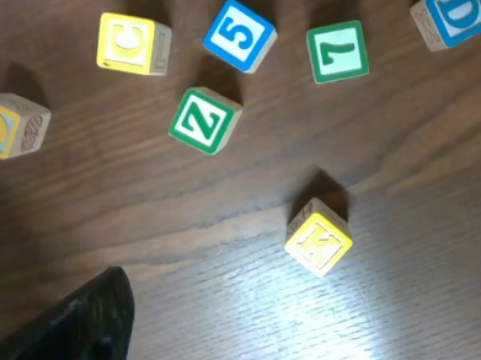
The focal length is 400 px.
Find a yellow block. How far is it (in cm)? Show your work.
Location: (126, 35)
Endpoints: (122, 70), (129, 16)
Span in the image = √((129 − 122)² + (70 − 16)²) = 54 px
True span ≈ 3.0 cm
Distance = focal length × true span ÷ span in the image = 400 × 3.0 ÷ 54 = 22.2 cm
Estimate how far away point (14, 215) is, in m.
0.270
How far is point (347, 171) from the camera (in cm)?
26.2
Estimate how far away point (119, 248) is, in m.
0.273
